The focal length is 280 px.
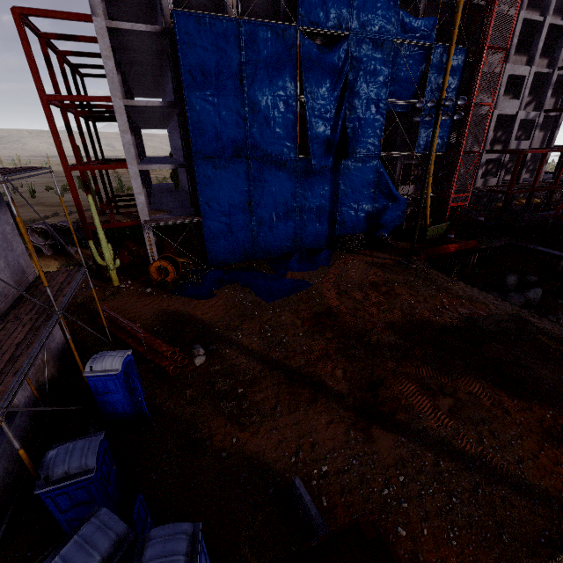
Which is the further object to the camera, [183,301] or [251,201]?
[251,201]

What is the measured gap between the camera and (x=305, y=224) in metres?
24.8

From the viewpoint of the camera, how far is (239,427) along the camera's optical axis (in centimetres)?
986

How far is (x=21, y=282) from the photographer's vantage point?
33.9 feet

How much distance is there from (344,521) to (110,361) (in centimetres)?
854

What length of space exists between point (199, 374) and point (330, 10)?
24.4 meters

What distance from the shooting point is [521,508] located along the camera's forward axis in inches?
295

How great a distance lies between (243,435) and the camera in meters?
9.59

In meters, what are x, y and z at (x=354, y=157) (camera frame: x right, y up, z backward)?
(6.19, 10.54, -24.02)

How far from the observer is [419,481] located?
8.17 metres

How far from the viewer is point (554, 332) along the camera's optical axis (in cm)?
1434

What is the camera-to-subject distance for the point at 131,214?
76.7ft

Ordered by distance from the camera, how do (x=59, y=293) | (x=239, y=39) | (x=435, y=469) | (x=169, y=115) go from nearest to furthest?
(x=435, y=469) → (x=59, y=293) → (x=239, y=39) → (x=169, y=115)

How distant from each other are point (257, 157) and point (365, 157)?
979 centimetres

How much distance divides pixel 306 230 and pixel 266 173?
236 inches

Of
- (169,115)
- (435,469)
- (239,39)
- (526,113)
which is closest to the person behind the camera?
(435,469)

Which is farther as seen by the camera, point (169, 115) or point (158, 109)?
point (169, 115)

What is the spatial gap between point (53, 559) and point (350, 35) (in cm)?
2861

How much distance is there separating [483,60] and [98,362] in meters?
34.6

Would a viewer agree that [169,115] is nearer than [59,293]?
No

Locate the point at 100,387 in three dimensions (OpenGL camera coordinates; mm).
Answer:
(-6161, -3613, -9594)

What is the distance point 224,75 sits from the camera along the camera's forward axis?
18281mm

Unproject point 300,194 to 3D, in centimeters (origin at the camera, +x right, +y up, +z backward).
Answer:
(158, 724, -2352)
